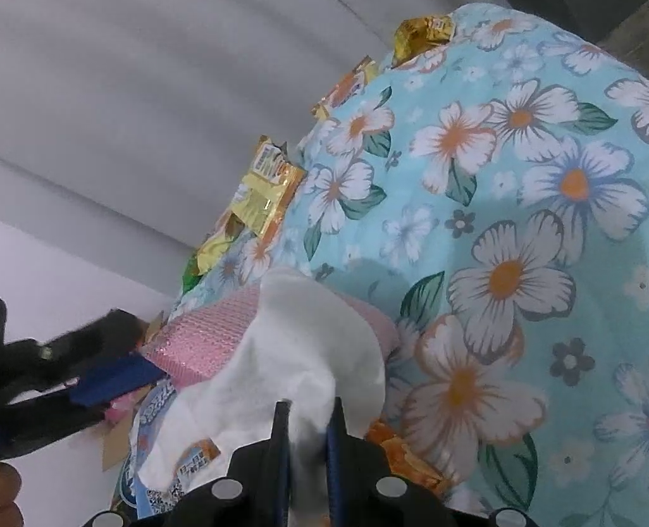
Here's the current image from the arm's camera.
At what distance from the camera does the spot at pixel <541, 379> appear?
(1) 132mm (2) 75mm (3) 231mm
1
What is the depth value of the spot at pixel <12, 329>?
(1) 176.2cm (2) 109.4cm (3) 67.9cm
2
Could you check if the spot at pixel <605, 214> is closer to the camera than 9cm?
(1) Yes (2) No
2
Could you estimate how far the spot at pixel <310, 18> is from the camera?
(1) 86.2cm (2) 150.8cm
1
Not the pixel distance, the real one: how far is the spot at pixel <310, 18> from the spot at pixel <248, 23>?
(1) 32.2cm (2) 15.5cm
2
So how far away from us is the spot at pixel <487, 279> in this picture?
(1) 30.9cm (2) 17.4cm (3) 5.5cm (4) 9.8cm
2
